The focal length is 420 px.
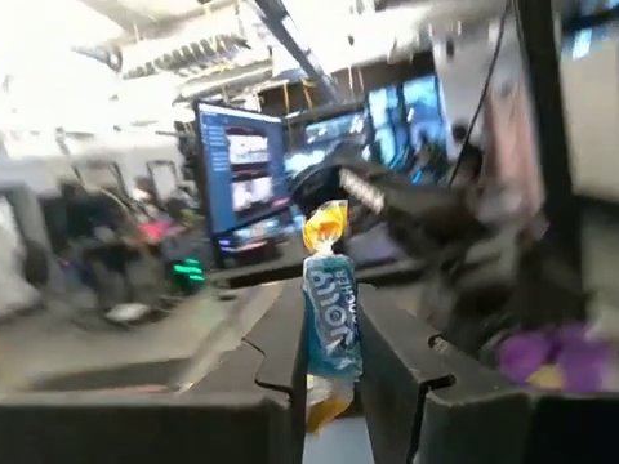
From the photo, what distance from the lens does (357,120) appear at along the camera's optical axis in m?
4.798

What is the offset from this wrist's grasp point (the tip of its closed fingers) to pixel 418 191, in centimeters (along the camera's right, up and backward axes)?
(11.2, 6.4, -35.0)

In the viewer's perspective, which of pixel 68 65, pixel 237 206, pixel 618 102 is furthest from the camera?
pixel 68 65

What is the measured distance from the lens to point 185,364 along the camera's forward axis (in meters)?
3.349

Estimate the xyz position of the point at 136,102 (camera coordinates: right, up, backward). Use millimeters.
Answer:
(-2059, 1534, -4873)

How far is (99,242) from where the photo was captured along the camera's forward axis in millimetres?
4761

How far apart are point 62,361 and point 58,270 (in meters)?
1.252

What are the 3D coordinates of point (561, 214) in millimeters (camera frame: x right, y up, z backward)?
(351, 24, -591)

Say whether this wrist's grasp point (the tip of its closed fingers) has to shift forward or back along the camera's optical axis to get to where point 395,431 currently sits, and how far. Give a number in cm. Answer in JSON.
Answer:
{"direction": "back", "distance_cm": 3.5}

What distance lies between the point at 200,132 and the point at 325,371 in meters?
1.260

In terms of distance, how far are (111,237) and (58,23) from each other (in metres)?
2.253

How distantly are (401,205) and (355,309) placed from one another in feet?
1.155

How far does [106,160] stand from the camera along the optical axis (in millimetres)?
4788

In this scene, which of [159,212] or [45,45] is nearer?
[45,45]

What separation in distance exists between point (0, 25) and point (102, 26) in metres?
0.877

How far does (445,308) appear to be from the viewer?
0.375m

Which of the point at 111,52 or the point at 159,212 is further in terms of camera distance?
the point at 159,212

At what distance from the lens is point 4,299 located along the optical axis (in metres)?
4.444

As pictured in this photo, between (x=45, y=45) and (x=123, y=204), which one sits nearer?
(x=45, y=45)

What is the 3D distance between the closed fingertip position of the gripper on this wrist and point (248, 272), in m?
1.381

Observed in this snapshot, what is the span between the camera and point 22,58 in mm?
4087

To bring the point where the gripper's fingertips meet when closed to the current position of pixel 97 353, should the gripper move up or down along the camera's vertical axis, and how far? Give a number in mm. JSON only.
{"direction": "down", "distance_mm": 1143}

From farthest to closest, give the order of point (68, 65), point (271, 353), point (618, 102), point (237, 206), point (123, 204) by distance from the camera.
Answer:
point (123, 204), point (68, 65), point (618, 102), point (237, 206), point (271, 353)

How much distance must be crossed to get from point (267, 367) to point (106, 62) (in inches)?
198.73

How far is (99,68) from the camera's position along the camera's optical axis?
4519 mm

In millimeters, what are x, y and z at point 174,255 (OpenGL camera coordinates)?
(-1650, -293, -5042)

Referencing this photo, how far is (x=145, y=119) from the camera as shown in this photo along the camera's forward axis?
4.933 m
